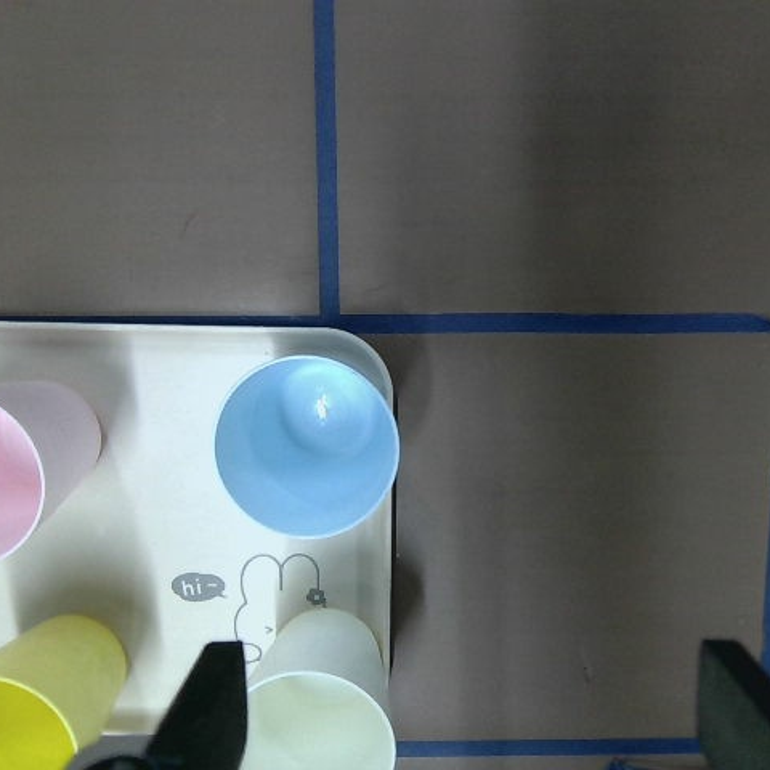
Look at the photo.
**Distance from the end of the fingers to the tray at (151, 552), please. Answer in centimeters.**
It's 28.5 cm.

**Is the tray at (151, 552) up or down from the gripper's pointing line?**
Move the gripper down.

